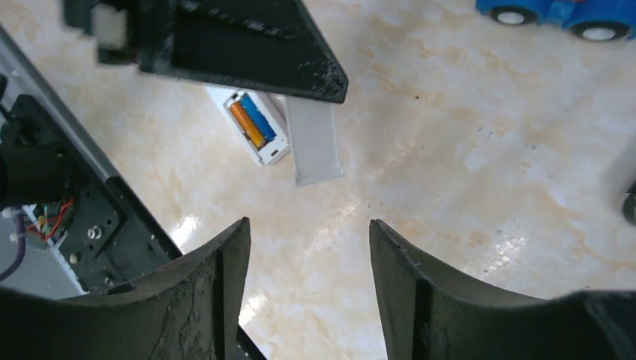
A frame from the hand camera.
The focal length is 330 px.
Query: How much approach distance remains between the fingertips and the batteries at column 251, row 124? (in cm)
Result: 12.3 cm
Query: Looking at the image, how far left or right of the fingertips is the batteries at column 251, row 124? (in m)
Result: left 0.049 m
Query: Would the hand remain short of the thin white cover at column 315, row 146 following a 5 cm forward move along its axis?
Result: no
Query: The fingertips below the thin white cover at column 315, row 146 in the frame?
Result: yes
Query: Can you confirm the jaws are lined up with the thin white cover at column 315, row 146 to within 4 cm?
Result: yes
